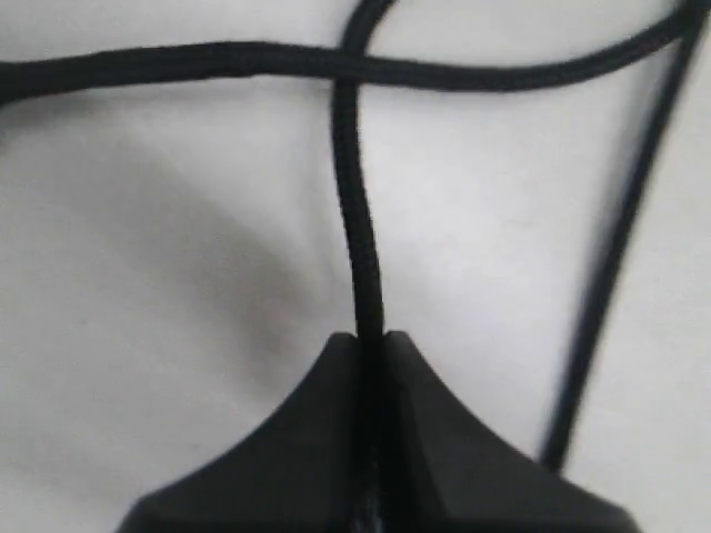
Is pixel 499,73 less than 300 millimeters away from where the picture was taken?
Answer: Yes
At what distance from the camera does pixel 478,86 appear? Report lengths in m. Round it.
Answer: Approximately 0.15 meters.
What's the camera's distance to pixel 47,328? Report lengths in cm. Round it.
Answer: Its depth is about 15 centimeters.
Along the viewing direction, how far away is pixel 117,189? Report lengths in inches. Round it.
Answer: It's 6 inches away.
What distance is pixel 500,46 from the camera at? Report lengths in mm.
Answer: Pixel 500,46 sits about 155 millimeters away.
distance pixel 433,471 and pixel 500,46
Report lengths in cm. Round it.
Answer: They're about 13 centimeters apart.
